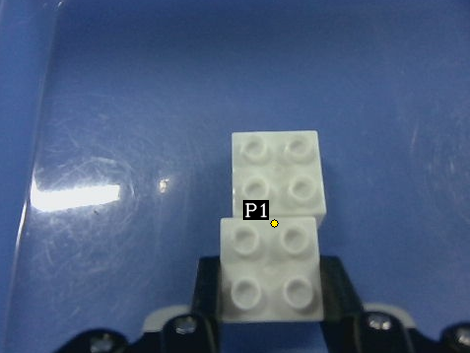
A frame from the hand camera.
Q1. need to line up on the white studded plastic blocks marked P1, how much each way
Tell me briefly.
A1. Move 0.0 in to the right and 1.0 in up.

